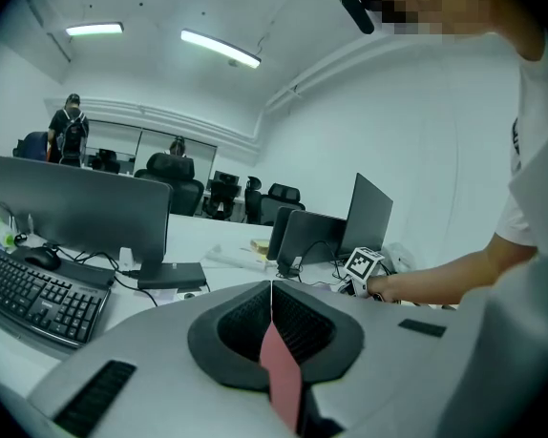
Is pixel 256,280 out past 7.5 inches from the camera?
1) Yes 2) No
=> 1)
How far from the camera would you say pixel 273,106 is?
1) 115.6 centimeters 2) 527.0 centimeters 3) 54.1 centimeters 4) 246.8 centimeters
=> 4)
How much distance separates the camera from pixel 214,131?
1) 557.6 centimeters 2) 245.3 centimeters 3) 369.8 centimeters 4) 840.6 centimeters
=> 2)
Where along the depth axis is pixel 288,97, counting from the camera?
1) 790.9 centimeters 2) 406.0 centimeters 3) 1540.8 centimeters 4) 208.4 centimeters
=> 4)
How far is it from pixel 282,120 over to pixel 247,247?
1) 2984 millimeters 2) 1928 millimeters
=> 1)
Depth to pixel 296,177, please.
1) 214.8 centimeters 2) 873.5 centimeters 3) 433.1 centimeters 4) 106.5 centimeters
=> 1)
